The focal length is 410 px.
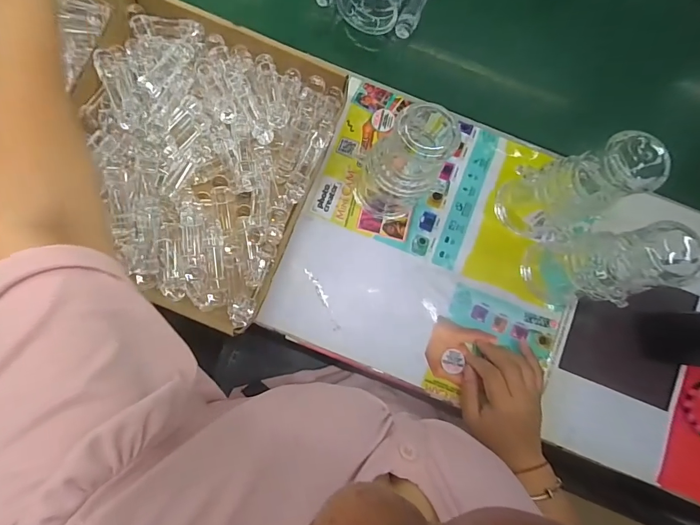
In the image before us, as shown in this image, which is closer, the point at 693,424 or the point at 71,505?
the point at 71,505

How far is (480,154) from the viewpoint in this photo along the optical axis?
1.723ft

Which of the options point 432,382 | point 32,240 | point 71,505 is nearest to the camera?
point 71,505

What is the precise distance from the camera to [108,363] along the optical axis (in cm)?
24.3

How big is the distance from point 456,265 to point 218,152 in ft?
1.01

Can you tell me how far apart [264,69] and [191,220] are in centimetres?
19.1

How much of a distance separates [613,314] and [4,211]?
2.009 feet

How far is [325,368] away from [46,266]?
389 mm

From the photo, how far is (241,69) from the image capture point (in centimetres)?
46.5

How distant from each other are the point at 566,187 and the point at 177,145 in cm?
40.3

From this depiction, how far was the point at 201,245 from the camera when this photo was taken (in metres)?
0.44

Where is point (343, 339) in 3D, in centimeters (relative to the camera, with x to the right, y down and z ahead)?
(-0.9, 9.1, 48.8)

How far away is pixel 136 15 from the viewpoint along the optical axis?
446 millimetres

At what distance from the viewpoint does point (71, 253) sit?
26.8 centimetres

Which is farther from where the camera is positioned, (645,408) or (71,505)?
(645,408)

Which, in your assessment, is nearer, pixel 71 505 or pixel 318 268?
pixel 71 505

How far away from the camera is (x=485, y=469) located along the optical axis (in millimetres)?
357

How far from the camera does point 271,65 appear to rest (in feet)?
1.51

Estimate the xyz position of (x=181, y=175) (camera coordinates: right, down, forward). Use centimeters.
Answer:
(-19.1, -9.9, 45.0)

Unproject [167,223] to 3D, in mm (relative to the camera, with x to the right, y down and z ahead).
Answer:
(-200, -43, 435)

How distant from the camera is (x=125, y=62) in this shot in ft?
1.45

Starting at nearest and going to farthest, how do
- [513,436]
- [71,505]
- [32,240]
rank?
[71,505], [32,240], [513,436]

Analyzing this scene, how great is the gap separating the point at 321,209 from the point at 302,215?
0.02 metres
